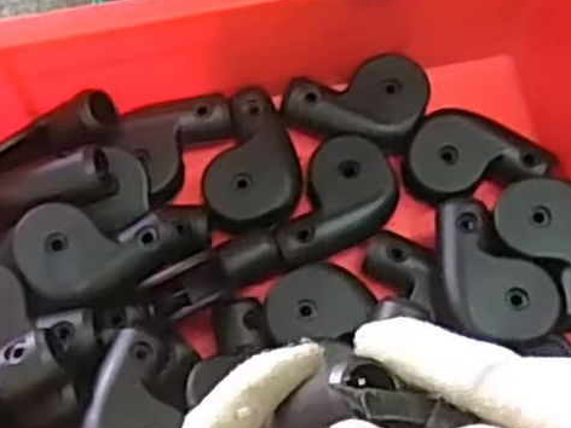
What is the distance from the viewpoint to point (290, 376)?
279mm

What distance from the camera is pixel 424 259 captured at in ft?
1.387

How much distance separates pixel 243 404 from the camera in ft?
0.905

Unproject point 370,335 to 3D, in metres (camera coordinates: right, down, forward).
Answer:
(0.026, 0.038, 0.275)

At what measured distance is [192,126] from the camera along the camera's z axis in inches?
17.65

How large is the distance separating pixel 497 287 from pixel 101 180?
18.2 centimetres

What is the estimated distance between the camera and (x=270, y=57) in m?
0.453

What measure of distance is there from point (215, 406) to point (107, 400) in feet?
0.339

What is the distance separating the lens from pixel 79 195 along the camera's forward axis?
0.410 m

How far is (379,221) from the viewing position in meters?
0.435

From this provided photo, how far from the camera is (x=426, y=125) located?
1.468ft

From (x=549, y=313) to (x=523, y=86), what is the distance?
14.0 centimetres

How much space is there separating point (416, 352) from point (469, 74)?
0.855 feet

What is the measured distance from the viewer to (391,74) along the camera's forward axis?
0.459 m

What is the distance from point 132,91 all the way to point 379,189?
0.128 meters

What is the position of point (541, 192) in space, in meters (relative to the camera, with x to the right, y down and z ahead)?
(0.114, -0.009, 0.403)

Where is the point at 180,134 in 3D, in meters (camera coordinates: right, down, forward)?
(-0.051, -0.038, 0.448)
